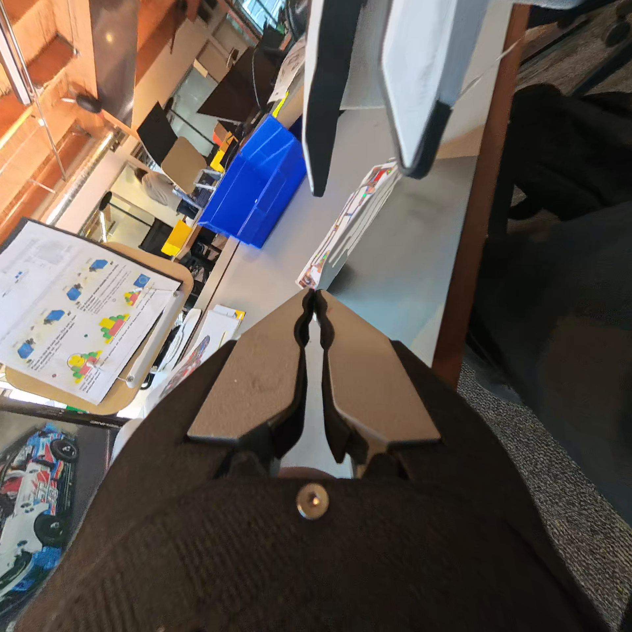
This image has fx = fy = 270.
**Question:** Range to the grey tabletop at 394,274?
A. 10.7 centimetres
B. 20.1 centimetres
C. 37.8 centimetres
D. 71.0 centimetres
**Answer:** B.

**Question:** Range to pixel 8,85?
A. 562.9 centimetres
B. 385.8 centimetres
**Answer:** B.

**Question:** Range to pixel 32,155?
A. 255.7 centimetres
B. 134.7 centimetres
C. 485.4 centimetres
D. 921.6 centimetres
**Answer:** C.

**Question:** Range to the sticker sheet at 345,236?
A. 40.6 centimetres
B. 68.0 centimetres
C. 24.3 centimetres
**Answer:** C.

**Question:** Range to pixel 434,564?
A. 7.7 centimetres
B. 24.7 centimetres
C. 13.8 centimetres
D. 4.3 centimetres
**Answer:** D.

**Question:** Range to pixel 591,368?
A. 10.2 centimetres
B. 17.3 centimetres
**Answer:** B.

